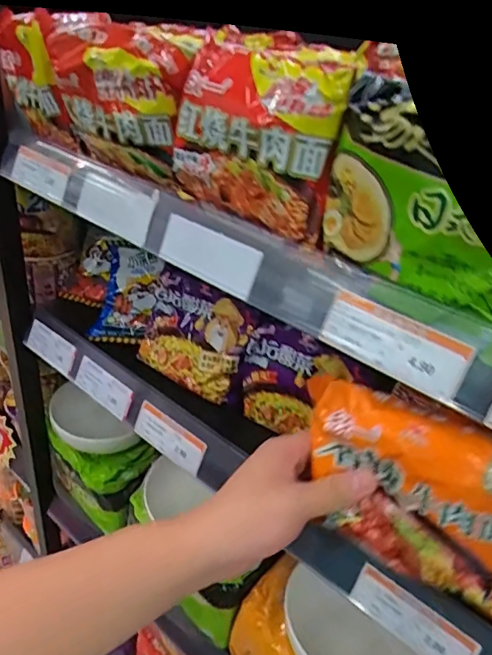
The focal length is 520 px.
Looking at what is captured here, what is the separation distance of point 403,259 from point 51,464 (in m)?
0.754

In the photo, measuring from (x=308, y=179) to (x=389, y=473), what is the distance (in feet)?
0.669

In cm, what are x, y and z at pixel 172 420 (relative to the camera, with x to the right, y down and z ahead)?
(-7.8, 9.9, 55.3)

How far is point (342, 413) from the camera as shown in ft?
1.196

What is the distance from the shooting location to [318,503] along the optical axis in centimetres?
35.7

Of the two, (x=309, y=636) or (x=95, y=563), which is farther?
(x=309, y=636)

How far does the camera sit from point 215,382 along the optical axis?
1.874 feet

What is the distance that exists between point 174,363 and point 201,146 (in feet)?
0.912

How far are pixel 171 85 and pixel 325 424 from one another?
27.6 centimetres

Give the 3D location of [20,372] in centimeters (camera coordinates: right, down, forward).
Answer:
(-36.1, 7.2, 83.3)

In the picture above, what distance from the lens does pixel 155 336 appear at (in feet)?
1.999

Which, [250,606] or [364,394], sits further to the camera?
[250,606]

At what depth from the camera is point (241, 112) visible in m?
0.345

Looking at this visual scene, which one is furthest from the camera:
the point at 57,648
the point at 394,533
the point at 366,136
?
the point at 394,533

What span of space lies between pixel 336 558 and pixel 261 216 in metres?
0.297

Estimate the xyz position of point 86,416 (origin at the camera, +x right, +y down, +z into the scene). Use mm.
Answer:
(-242, 136, 790)

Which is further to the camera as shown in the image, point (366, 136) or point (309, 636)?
point (309, 636)

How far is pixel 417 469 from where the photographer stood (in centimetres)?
32.6

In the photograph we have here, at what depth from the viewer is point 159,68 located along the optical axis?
38.0 centimetres

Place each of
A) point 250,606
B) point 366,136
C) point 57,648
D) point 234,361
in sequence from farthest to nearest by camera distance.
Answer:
1. point 250,606
2. point 234,361
3. point 57,648
4. point 366,136

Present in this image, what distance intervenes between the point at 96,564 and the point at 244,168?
0.286 metres

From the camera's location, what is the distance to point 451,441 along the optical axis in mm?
318

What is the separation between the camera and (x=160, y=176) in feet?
1.507
